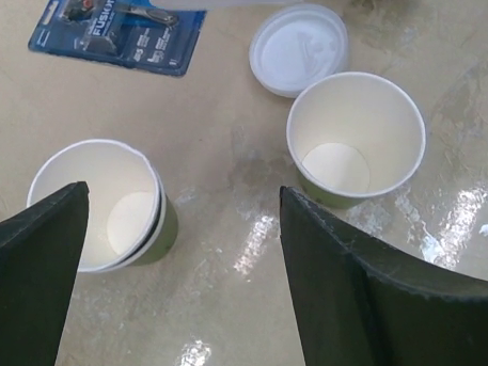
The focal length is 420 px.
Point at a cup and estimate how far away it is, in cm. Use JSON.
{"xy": [356, 131], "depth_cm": 35.5}
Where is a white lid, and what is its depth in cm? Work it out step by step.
Location: (299, 46)
Opposite edges: (253, 73), (341, 23)
Apparent size = √((341 − 253)² + (73 − 23)²) = 101 px
Real size ≈ 9.6 cm
Distance = focal length × real size / apparent size = 420 × 9.6 / 101 = 39.9 cm
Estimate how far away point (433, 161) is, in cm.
36.4
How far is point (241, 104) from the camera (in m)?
0.415
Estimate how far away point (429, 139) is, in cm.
37.2
